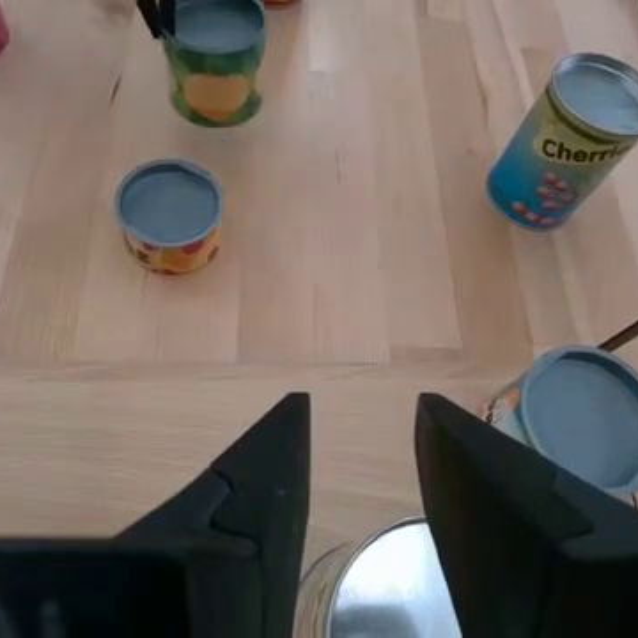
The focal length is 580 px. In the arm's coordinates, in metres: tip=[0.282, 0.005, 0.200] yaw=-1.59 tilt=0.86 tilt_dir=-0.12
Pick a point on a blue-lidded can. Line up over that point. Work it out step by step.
Blue-lidded can: pixel (596, 108)
Spot straight below the gripper: (278, 549)
Error right in the image ≈ 0.174 m
Error up in the image ≈ 0.232 m
Image right, in the arm's axes = (cos(yaw), sin(yaw)) = (cos(-1.59), sin(-1.59)) = (-0.019, -1.000)
Image up, in the arm's axes = (-sin(yaw), cos(yaw)) = (1.000, -0.019)
Move = error right * image right + error up * image up = 0.174 * (-0.019, -1.000) + 0.232 * (1.000, -0.019) = (0.229, -0.178) m
Target = tip + move = (0.282, 0.005) + (0.229, -0.178) = (0.511, -0.173) m
Length of the move = sqrt(0.229^2 + (-0.178)^2) = 0.290 m
Lined up already (within 0.02 m)? 0.290 >= 0.02, so no
